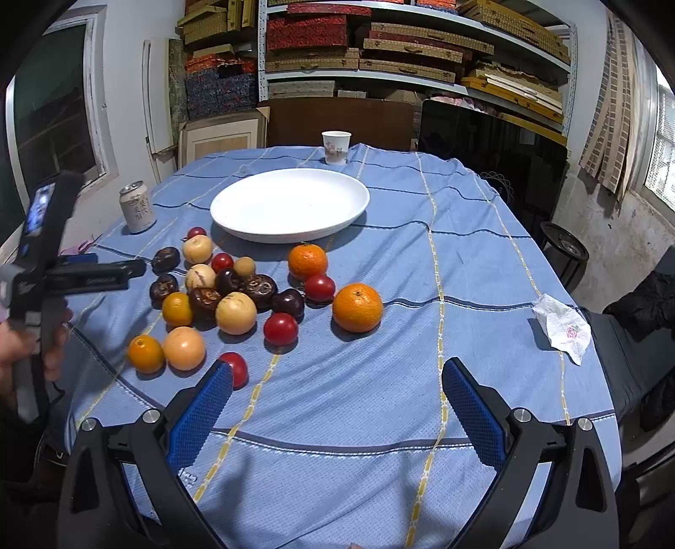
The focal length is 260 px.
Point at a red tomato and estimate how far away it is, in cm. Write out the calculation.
Pixel: (279, 330)
Edges: (263, 329), (298, 329)
Size in pixels = 298 − 263 = 35 px
Real size ≈ 3.1 cm
Depth = focal length × real size / size in pixels = 260 × 3.1 / 35 = 23.0 cm
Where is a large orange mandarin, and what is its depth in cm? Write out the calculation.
Pixel: (357, 303)
Edges: (333, 308), (383, 308)
Size in pixels = 383 − 333 = 50 px
Real size ≈ 4.6 cm
Depth = focal length × real size / size in pixels = 260 × 4.6 / 50 = 23.9 cm
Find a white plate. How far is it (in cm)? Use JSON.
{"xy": [296, 205], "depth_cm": 42.4}
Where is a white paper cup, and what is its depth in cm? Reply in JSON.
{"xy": [336, 142], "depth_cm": 56.2}
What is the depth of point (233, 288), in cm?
26.5
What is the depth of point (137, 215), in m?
0.359
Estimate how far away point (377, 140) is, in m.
1.271
